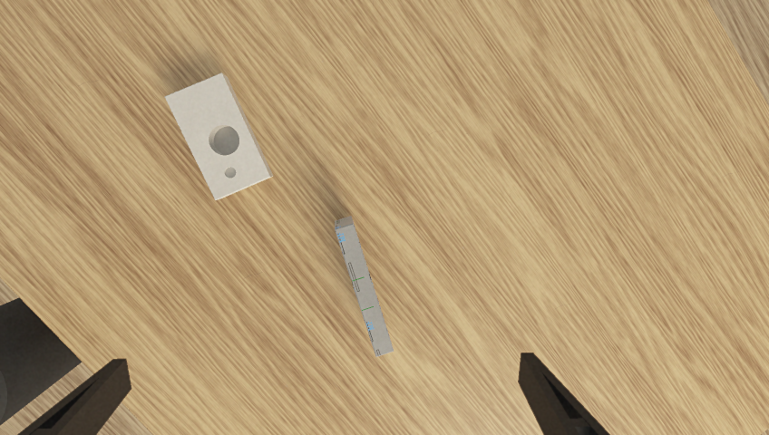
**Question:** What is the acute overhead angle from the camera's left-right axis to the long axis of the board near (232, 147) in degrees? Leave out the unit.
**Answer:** 67

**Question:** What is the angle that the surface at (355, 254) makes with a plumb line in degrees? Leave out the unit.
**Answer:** 90

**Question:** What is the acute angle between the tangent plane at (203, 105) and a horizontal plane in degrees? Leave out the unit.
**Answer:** 0

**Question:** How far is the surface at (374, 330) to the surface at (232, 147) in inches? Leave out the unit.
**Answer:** 7

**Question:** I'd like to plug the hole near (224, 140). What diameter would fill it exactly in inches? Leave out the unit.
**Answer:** 1

